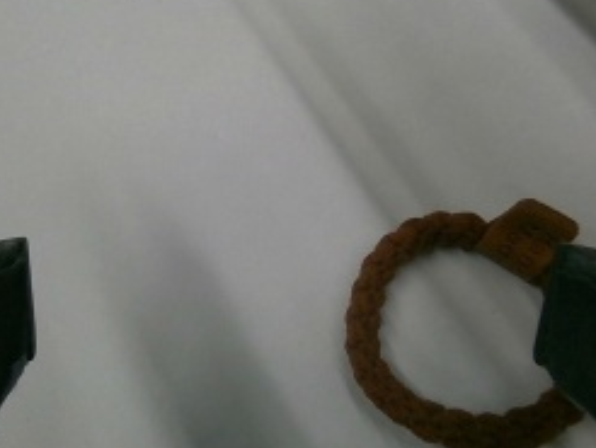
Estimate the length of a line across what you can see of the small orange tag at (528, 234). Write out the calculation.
Real size ≈ 1.6 cm
Endpoints: (507, 268), (548, 206)
Size in the image = √((548 − 507)² + (268 − 206)²) = 74 px
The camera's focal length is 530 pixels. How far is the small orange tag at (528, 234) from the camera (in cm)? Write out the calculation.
Distance from the camera = focal length × real size ÷ size in the image = 530 × 1.6 ÷ 74 = 11.5 cm
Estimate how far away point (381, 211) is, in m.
0.130
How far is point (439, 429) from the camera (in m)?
0.110
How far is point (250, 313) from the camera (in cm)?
12.8
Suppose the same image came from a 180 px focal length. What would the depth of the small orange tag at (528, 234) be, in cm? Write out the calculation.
Distance from the camera = focal length × real size ÷ size in the image = 180 × 1.6 ÷ 74 = 3.9 cm
